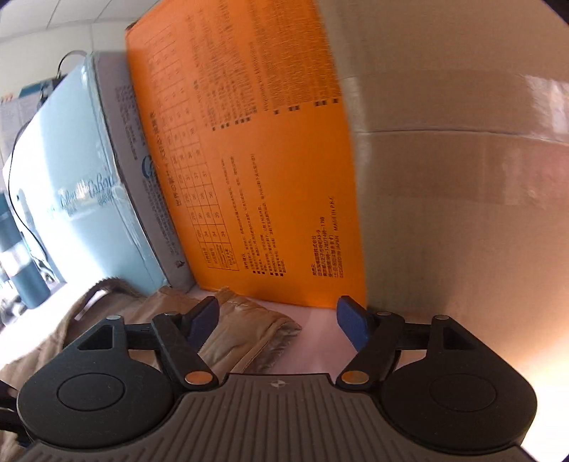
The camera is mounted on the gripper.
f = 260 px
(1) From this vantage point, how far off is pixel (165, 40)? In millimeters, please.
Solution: About 159 millimeters.
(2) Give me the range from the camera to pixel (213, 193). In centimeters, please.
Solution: About 21.2 centimeters.
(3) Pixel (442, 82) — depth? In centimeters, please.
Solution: About 6.4 centimeters.
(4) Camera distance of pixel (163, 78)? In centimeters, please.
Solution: About 17.9 centimeters.
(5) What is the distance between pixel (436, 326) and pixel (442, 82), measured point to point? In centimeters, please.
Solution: About 8.3 centimeters.
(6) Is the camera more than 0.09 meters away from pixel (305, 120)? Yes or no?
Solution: Yes.
